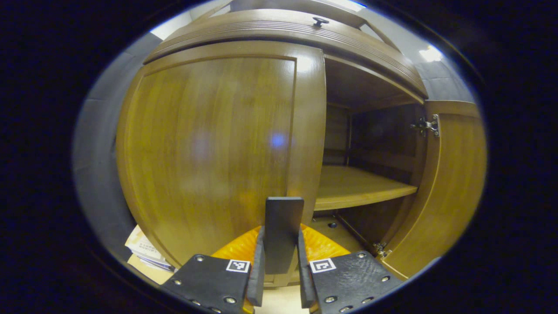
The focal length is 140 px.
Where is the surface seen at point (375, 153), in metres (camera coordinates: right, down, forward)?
(0.307, -0.019, 0.359)

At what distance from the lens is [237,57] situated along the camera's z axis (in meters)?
0.114

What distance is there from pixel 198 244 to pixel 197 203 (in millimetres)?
90

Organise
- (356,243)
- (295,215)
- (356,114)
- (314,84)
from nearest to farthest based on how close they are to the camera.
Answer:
(295,215), (314,84), (356,243), (356,114)

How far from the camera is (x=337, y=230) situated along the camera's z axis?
0.461 metres

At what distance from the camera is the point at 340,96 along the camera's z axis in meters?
0.336

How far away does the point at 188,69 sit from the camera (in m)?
0.108

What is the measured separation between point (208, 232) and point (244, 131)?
15.4 cm

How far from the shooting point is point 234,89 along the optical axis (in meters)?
0.122

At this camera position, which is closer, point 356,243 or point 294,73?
point 294,73

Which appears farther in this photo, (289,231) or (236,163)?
(236,163)

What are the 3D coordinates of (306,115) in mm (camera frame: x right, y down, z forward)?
(28, -49, 132)

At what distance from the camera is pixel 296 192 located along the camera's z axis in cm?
14.3

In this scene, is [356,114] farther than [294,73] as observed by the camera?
Yes

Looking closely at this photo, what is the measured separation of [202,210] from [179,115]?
0.128m

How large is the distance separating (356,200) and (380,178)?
19.7 centimetres

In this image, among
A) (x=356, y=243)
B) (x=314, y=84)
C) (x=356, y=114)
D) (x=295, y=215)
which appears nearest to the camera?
(x=295, y=215)

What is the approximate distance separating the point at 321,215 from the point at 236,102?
62.6 cm

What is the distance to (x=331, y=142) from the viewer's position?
20.38 inches

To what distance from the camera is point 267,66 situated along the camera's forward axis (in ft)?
0.395

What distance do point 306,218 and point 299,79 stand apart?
17.5 cm

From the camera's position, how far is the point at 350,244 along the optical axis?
1.173ft

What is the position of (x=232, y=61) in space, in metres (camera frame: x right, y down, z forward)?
(-0.051, -0.125, 0.115)
